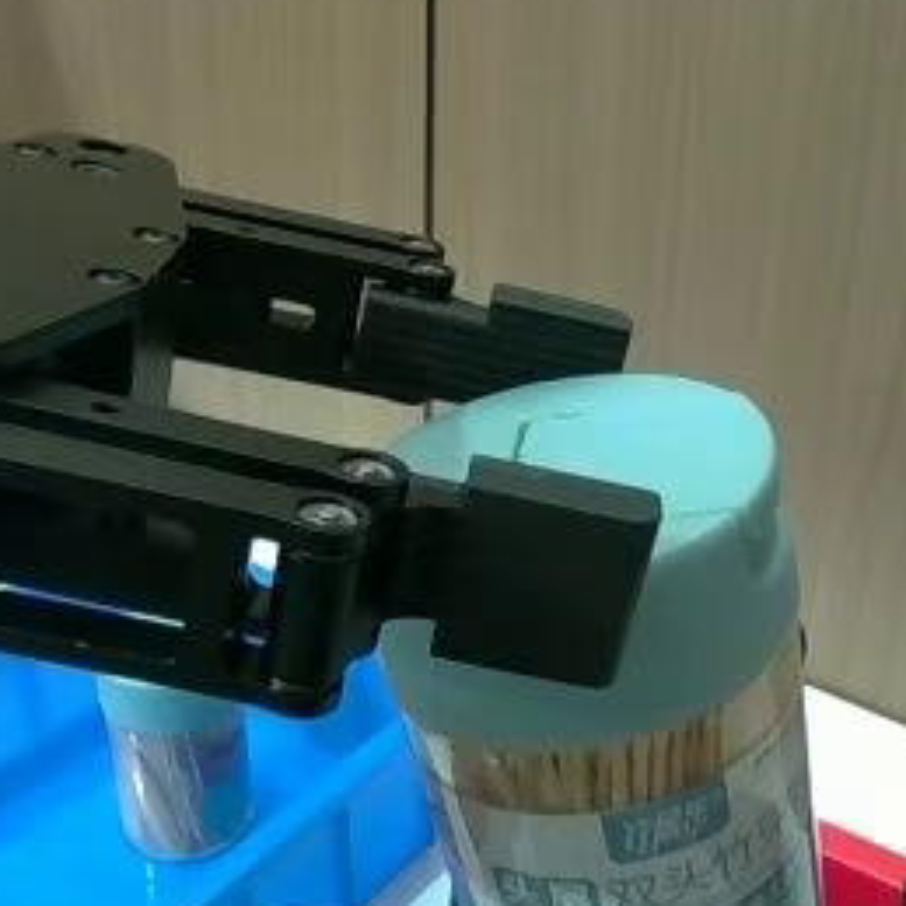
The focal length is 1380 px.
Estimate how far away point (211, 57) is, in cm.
68.8
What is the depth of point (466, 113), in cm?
61.5
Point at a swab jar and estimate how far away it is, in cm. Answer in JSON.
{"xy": [631, 788], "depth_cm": 14.6}
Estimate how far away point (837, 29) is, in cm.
50.7
